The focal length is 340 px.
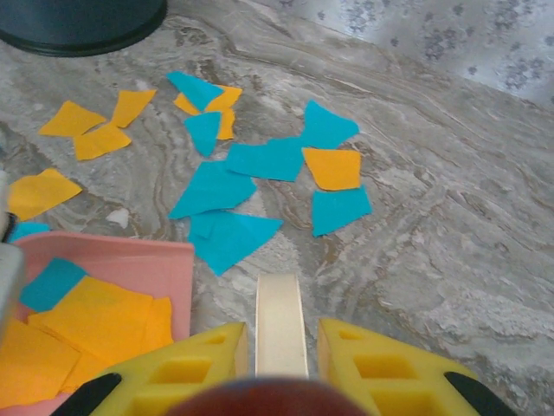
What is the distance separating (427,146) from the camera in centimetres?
40.4

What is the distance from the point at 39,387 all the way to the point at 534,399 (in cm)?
36.0

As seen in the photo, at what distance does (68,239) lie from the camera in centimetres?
24.2

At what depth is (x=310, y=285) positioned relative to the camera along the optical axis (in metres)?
0.298

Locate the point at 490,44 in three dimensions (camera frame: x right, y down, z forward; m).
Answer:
(0.280, -0.216, 0.441)

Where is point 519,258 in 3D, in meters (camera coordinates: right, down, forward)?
(0.242, 0.050, 0.336)

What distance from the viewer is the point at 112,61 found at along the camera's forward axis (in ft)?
1.389

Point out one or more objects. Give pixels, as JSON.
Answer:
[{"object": "cream brush handle", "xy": [280, 321]}]

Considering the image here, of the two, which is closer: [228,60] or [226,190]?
[226,190]

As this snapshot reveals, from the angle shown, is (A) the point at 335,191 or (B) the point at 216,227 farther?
(A) the point at 335,191

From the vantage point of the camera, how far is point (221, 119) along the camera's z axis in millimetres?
390

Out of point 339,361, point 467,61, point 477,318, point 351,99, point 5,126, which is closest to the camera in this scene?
point 339,361

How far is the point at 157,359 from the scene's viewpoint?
0.068 m

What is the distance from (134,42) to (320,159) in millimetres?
298

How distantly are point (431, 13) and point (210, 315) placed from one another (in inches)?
18.16

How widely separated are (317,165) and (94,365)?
26.8 centimetres

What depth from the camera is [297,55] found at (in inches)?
18.46

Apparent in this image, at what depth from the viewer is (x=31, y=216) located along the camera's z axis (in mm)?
303
